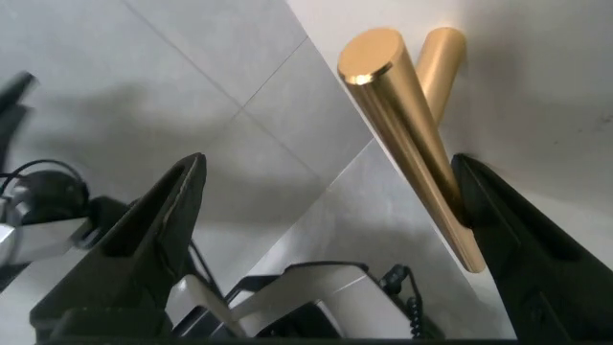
the spot at pixel 238,189 depth estimate: 72 cm
the spot at pixel 36,268 depth estimate: 59 cm
the spot at pixel 371,172 depth estimate: 89 cm
